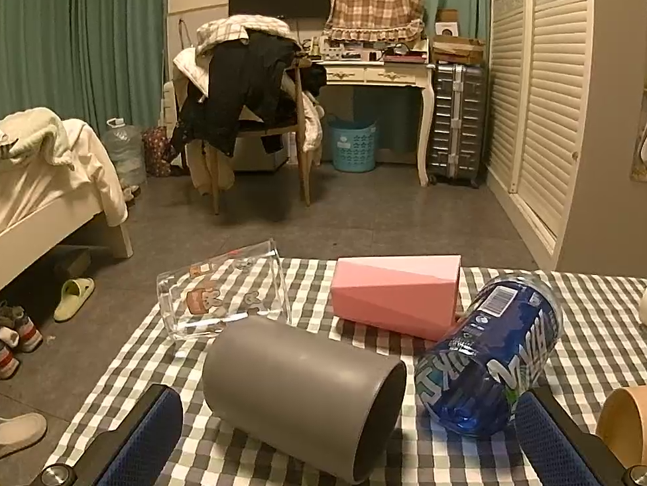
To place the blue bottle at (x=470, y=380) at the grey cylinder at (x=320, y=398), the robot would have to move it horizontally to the left in the image.
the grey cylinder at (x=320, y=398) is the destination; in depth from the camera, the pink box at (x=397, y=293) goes closer
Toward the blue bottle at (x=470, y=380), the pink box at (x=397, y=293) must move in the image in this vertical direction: down.
